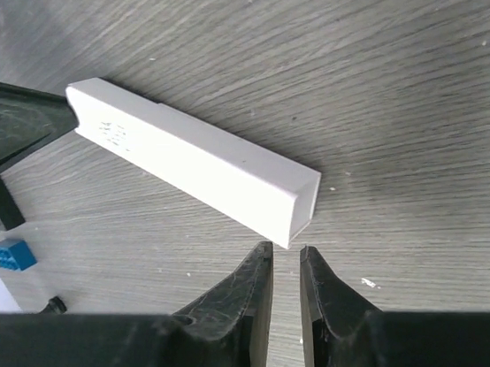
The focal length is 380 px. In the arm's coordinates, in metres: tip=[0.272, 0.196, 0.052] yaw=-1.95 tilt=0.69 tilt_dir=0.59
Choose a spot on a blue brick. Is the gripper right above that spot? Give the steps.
Blue brick: pixel (13, 252)
Going straight down, the gripper lands at: (334, 211)
Error right in the picture ~ -0.394 m
Error up in the picture ~ -0.172 m
Picture right, in the arm's axes = (cos(yaw), sin(yaw)) = (cos(-1.95), sin(-1.95)) = (-0.370, -0.929)
Picture up, in the arm's axes = (-sin(yaw), cos(yaw)) = (0.929, -0.370)
Move = error right * picture right + error up * picture up = -0.394 * (-0.370, -0.929) + (-0.172) * (0.929, -0.370) = (-0.014, 0.430) m
New position = tip + move = (0.272, 0.196) + (-0.014, 0.430) = (0.258, 0.626) m
Distance to move = sqrt((-0.014)**2 + 0.430**2) = 0.430 m
Lined up (within 0.02 m)? 0.430 >= 0.02, so no
